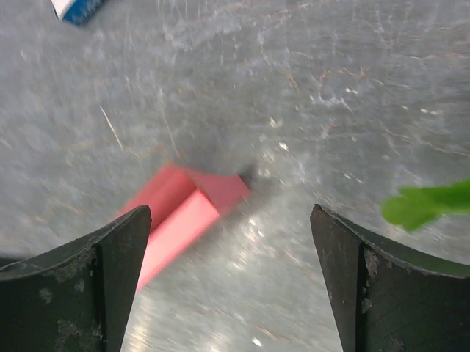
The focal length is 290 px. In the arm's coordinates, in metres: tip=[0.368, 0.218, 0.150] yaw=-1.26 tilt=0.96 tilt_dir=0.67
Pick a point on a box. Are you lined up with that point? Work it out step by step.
Box: at (74, 11)
Spot straight below the gripper: (295, 193)
Gap right in the picture ≈ -0.271 m
Gap up in the picture ≈ 0.229 m
Picture right, in the arm's axes = (cos(yaw), sin(yaw)) = (cos(-1.26), sin(-1.26)) = (0.306, -0.952)
Picture up, in the arm's axes = (-sin(yaw), cos(yaw)) = (0.952, 0.306)
Move = gap right * picture right + gap up * picture up = -0.271 * (0.306, -0.952) + 0.229 * (0.952, 0.306) = (0.135, 0.328) m
New position = tip + move = (0.368, 0.218) + (0.135, 0.328) = (0.503, 0.546) m
Length of the move = sqrt(0.135^2 + 0.328^2) = 0.355 m
Lined up (within 0.02 m)? 0.355 >= 0.02, so no
